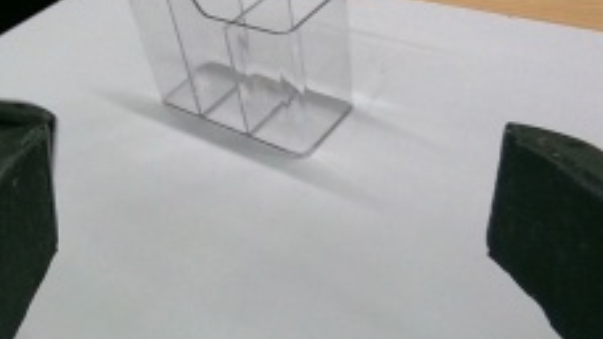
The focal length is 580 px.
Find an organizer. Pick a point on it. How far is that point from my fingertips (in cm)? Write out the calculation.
Where the fingertips would meet: at (266, 152), depth: about 11.2 cm
Organizer: at (247, 17), depth: about 32.4 cm
Ahead = object depth - fingertip depth = 32.4 - 11.2 = 21.2 cm
Right of the fingertips: about 0.6 cm
Down from the fingertips: about -6.4 cm
Distance = sqrt(ahead^2 + right^2 + down^2) = sqrt(21.2^2 + 0.6^2 + (-6.4)^2) = 22.2 cm
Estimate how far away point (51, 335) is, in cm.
27.8
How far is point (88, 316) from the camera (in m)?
0.282
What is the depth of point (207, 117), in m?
0.383
